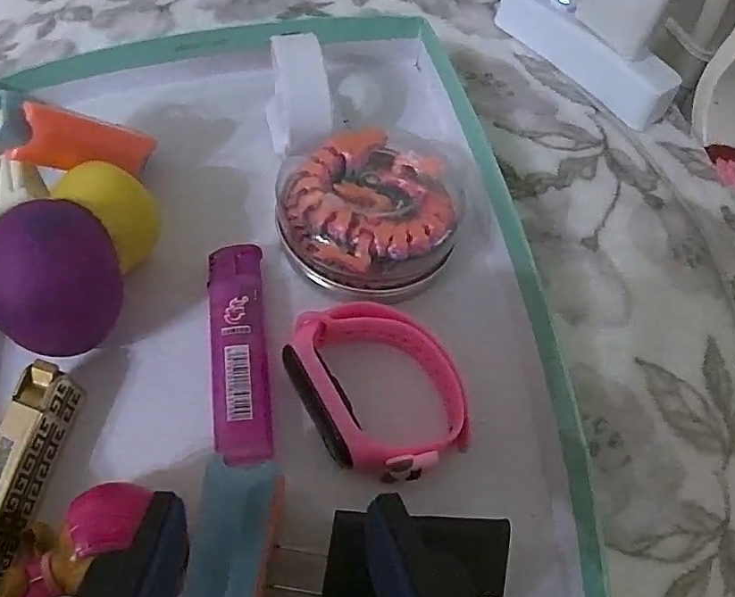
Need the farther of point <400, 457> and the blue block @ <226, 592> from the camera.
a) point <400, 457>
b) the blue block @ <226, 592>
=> a
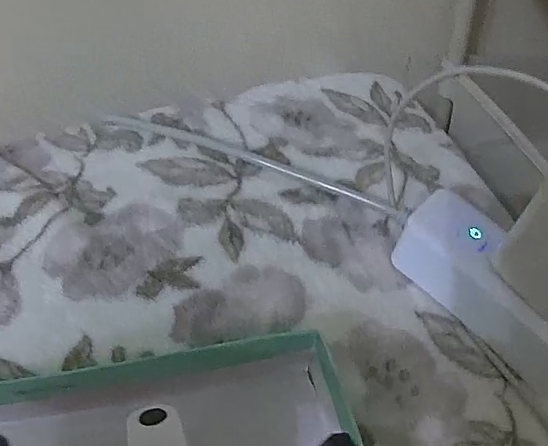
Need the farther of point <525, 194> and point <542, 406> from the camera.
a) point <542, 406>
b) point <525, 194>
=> b
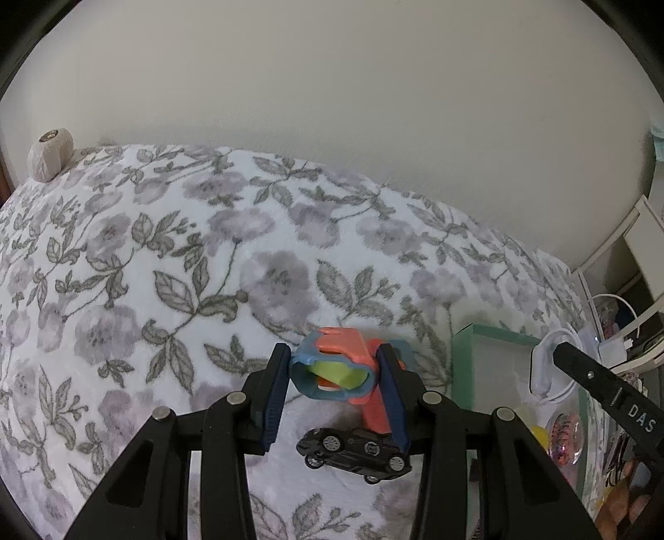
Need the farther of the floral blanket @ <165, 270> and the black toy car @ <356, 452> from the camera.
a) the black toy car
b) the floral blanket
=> b
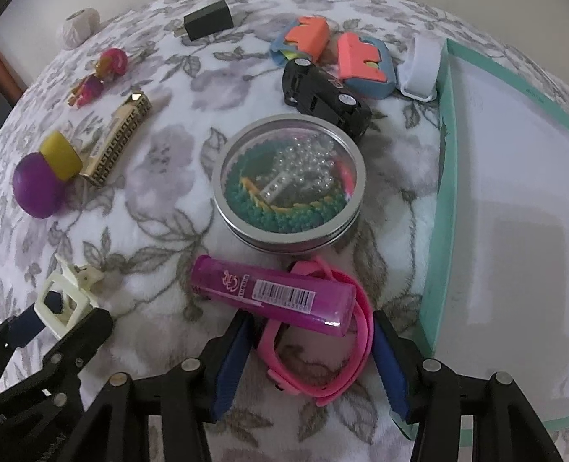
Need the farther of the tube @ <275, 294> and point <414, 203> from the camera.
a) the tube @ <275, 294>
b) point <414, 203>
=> b
